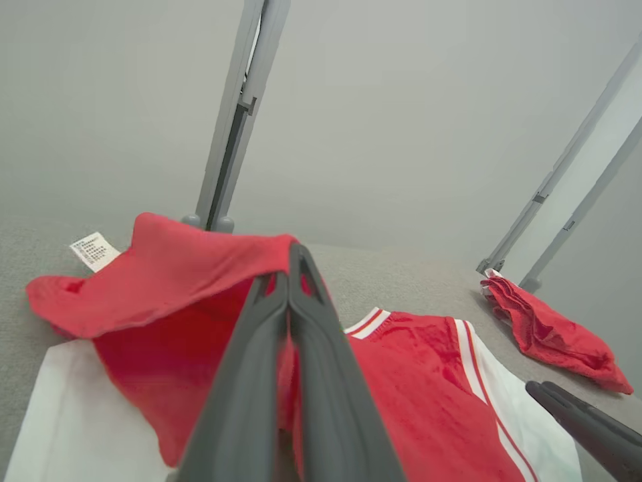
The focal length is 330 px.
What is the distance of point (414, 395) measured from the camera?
25.0cm

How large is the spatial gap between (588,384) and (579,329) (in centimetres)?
7.3

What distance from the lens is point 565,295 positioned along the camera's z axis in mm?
1143

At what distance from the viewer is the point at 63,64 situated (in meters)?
0.453

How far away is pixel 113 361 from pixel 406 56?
30.07 inches

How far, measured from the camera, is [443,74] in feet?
2.531

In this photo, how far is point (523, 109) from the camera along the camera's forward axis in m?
0.947

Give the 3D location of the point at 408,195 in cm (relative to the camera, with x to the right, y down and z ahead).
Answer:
(24.3, -13.0, 93.8)

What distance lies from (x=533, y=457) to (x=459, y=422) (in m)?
0.083

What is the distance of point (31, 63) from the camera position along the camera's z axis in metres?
0.434

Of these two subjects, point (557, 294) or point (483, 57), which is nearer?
point (483, 57)

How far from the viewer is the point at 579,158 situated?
45.10 inches

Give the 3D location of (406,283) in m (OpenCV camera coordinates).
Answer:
(0.119, 0.059, 0.473)

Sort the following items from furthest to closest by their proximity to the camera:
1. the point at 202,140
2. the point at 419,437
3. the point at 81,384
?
the point at 202,140, the point at 419,437, the point at 81,384

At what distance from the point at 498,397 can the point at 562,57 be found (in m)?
1.007

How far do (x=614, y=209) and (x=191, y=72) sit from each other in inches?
49.69

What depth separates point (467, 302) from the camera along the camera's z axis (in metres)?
0.494

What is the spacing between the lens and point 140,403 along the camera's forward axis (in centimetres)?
19.2

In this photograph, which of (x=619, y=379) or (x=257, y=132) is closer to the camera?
(x=619, y=379)

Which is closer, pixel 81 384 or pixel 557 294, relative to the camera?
pixel 81 384

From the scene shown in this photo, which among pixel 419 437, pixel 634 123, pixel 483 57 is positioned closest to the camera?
pixel 419 437

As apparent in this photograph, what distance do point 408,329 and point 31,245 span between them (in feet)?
1.202

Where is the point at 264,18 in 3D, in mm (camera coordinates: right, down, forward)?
(-98, -391, 552)
